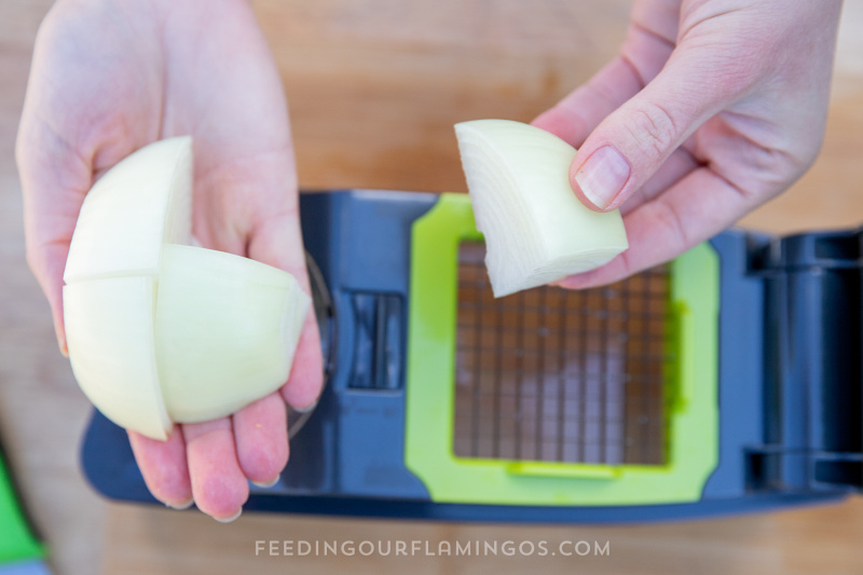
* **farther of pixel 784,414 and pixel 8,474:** Pixel 8,474.
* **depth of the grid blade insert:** 28.4 cm.
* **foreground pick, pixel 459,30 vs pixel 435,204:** Pixel 435,204.
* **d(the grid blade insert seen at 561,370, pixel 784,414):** 7.2 cm.
